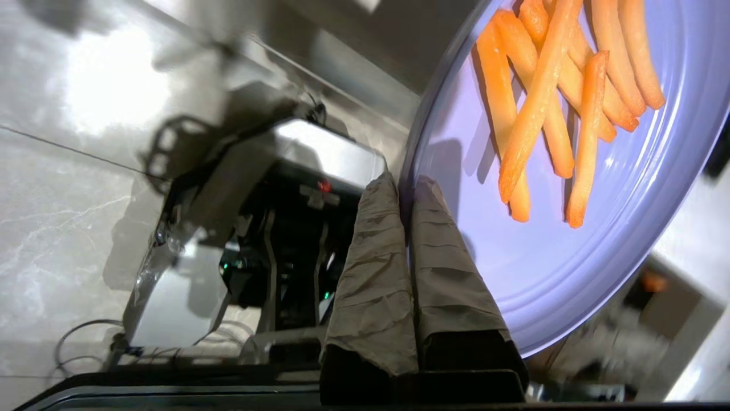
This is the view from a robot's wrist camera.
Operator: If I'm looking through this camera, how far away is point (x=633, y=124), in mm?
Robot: That's 172 mm.
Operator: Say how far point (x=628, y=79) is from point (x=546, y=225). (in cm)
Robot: I'd say 7.2 cm.
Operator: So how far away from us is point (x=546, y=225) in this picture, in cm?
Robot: It's about 18.0 cm away.
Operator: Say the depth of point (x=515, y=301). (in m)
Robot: Maybe 0.189 m.
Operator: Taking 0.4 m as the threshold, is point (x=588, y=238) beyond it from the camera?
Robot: No
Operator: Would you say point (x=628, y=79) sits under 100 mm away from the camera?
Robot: No
